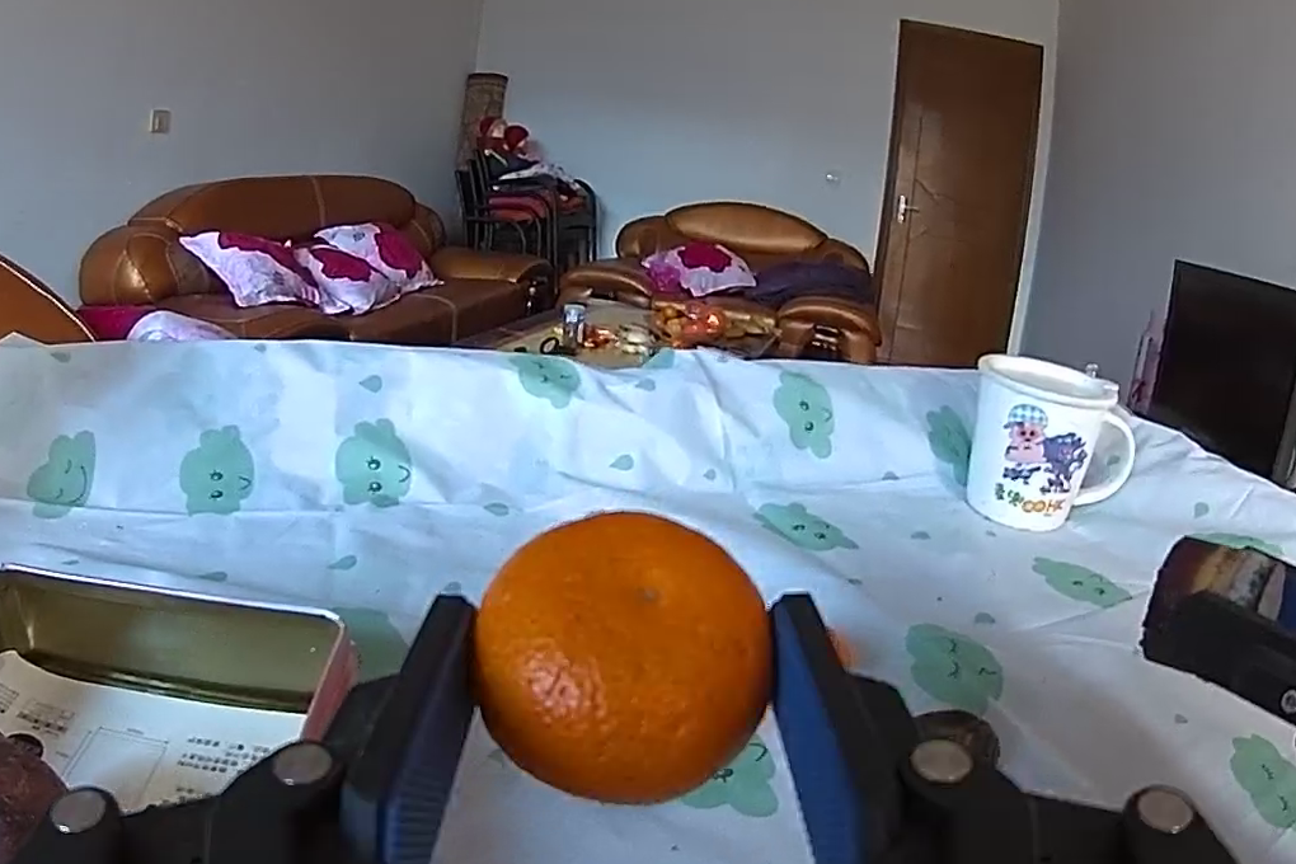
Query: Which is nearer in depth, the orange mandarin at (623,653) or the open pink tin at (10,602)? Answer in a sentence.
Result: The orange mandarin is nearer the lens.
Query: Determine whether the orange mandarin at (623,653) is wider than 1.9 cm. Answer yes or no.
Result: Yes
